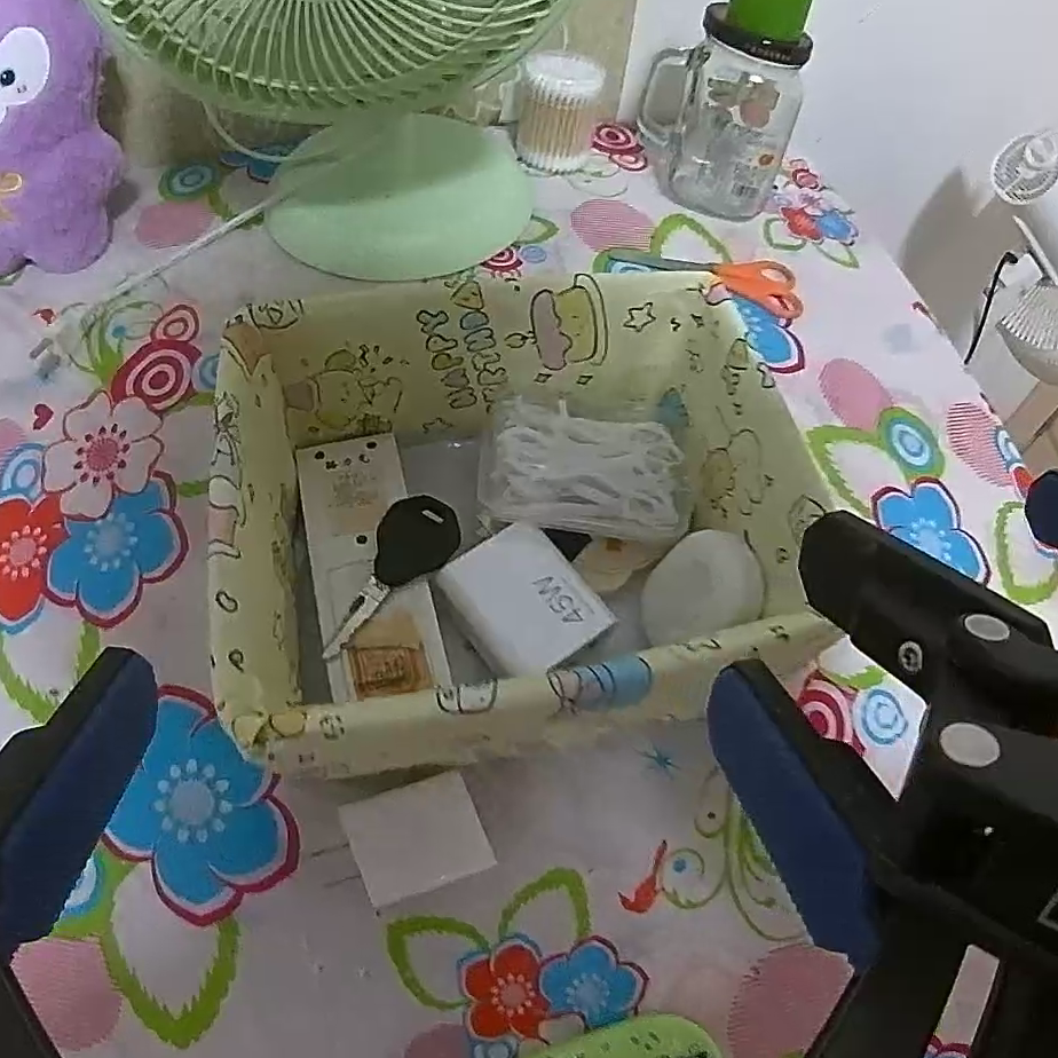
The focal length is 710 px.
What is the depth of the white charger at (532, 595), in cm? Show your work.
True size ≈ 4.8 cm
Opposite edges: (471, 643), (573, 565)
Apparent size = √((573 - 471)² + (643 - 565)²) = 128 px
Distance = focal length × true size / apparent size = 710 × 4.8 / 128 = 26.6 cm
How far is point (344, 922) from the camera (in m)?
0.218
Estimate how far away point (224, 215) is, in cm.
44.0
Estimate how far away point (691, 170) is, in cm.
42.3
